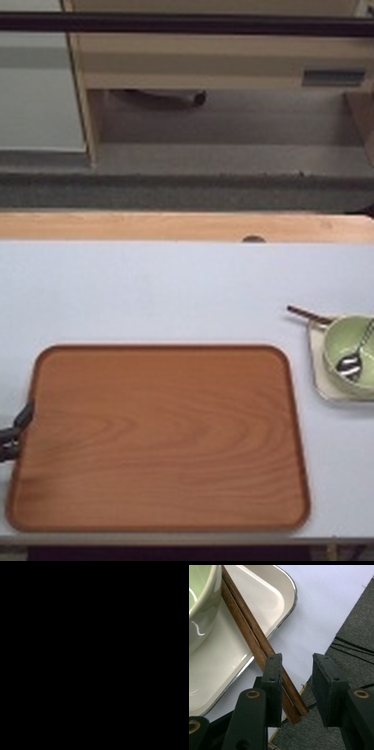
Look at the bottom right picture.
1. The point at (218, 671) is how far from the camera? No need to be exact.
13 centimetres.
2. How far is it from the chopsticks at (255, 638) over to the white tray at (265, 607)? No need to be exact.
5 centimetres.
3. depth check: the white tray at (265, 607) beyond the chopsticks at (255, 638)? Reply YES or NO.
YES.
